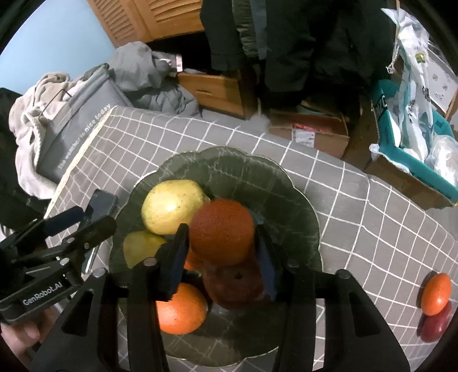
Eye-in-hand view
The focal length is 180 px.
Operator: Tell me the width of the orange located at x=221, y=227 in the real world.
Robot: Approximately 3.8 cm.
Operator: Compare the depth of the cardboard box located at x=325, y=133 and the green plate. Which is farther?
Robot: The cardboard box.
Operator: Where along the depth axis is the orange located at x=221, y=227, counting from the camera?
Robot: Approximately 9.4 cm.
